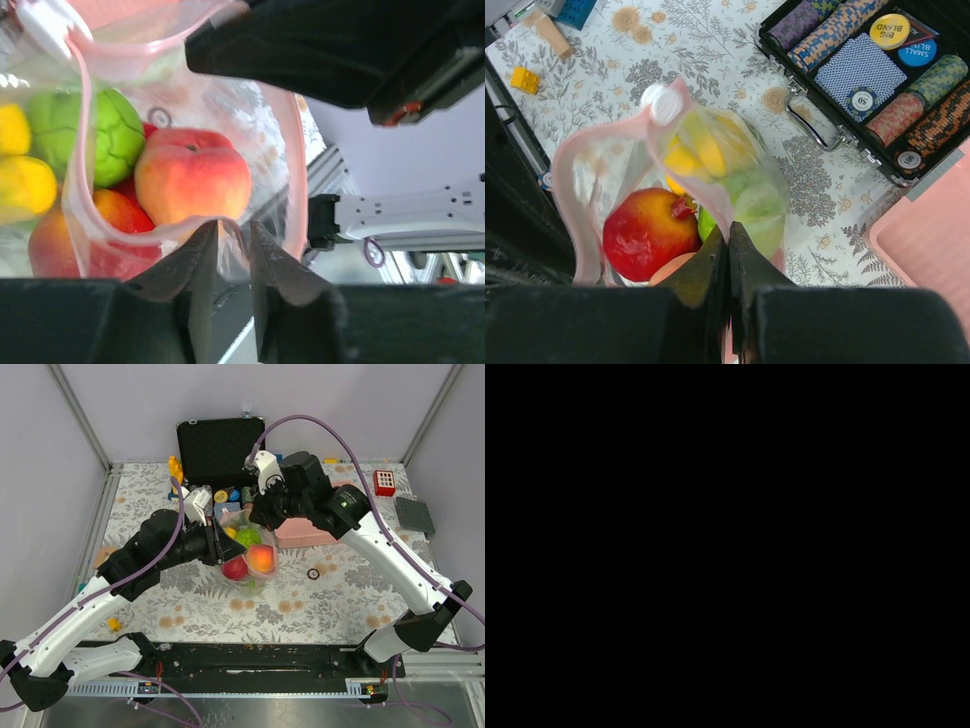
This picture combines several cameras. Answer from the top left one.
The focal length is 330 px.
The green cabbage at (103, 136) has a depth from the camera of 189 mm.
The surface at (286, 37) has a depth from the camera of 120 mm.
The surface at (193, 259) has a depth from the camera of 98 mm.
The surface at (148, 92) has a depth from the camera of 493 mm.
